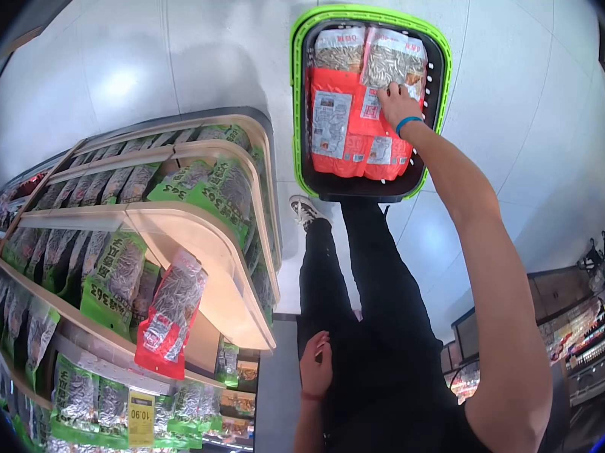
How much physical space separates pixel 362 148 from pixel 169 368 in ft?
2.409

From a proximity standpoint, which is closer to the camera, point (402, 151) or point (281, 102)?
point (402, 151)

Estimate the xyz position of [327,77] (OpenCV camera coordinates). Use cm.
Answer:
(6.1, -38.4, 51.2)

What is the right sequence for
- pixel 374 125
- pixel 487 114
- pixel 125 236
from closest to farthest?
pixel 125 236 → pixel 374 125 → pixel 487 114

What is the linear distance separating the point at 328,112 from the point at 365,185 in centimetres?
24.6

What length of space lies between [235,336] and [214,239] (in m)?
0.744

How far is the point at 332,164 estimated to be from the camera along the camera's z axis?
0.628 m

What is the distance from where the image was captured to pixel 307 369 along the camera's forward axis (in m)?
0.420

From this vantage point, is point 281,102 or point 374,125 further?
point 281,102

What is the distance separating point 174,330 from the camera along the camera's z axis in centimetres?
42.4

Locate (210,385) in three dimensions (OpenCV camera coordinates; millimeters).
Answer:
(-397, 665, 760)

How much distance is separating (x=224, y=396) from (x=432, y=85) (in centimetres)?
273.3

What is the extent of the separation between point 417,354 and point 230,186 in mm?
586

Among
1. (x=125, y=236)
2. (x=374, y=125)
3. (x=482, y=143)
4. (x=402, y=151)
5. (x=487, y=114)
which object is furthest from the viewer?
(x=482, y=143)

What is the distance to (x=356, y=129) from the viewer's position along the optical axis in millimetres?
552

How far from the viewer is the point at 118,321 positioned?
360 millimetres

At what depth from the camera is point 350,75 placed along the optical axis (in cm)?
48.1

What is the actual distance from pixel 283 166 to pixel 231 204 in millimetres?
662

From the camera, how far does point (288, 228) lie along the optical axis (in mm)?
1422

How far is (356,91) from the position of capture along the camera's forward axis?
0.495 meters

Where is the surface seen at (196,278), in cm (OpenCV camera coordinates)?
(-25.7, 12.4, 51.5)

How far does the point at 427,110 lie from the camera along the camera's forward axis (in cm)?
49.4
